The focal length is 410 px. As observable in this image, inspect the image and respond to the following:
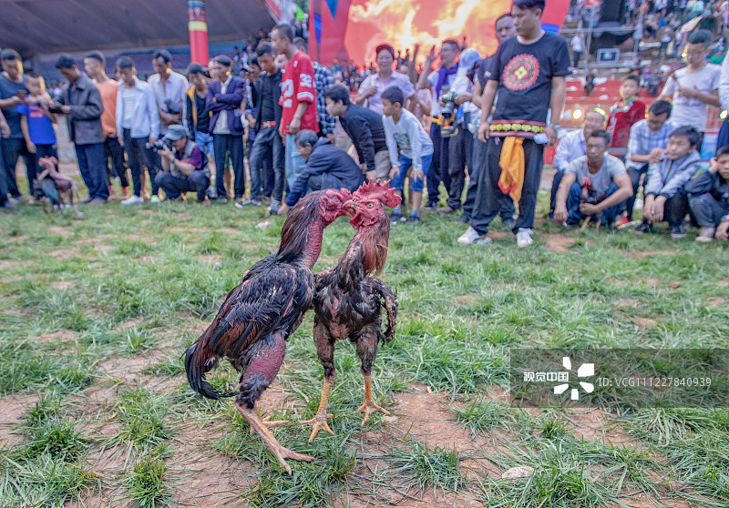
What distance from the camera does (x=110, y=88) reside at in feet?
25.9

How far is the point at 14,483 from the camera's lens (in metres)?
1.79

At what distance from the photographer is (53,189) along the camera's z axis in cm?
668

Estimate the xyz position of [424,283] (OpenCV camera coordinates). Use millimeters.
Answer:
(550, 273, 3789)

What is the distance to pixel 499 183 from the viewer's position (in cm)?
485

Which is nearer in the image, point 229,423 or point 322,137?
point 229,423

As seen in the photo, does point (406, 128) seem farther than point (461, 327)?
Yes

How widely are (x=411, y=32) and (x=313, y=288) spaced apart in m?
17.6

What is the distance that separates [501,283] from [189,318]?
2.76 metres

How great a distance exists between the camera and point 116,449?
6.56 ft

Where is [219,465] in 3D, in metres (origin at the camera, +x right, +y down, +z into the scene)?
(-0.68, 0.99, 1.92)

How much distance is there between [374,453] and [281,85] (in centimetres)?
564

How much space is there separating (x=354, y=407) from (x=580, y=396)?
4.29ft

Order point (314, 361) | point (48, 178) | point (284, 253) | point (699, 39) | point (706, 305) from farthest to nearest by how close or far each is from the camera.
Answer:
point (48, 178)
point (699, 39)
point (706, 305)
point (314, 361)
point (284, 253)

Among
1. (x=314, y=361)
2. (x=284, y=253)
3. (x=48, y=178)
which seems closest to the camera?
(x=284, y=253)

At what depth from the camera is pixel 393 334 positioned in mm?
2139

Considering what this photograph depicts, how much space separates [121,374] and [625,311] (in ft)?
12.3

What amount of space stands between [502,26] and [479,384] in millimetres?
5398

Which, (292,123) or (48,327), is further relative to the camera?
(292,123)

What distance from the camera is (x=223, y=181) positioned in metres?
8.07

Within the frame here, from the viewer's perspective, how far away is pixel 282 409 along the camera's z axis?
7.65ft

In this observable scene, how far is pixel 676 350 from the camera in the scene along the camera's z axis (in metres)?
2.74

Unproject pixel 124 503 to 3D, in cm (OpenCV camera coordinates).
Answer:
(-101, 105, 173)
